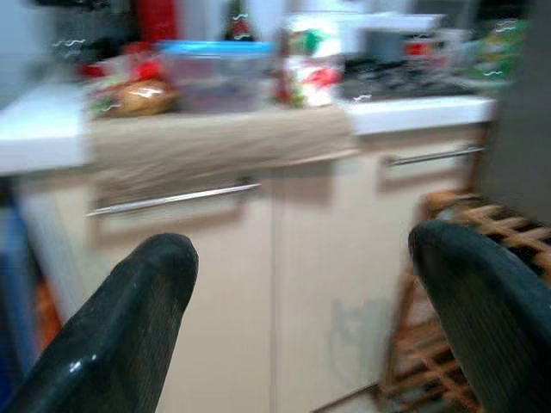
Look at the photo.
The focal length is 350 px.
Q1. Distance of the point at (227,39) from the lens?
A1. Estimated at 87.5 cm.

Q2. How much more remote from the camera is the point at (321,218) than the point at (146,143)?
A2. Roughly 18.9 cm.

Q3. Tell me the distance between the camera and the point at (137,286).
A3. Close to 6.7 cm.

Q4. Need depth of the point at (77,234) from the camera.
A4. About 44.4 cm.

Q5. depth from camera for the point at (203,224)
A5. Its depth is about 51.0 cm.

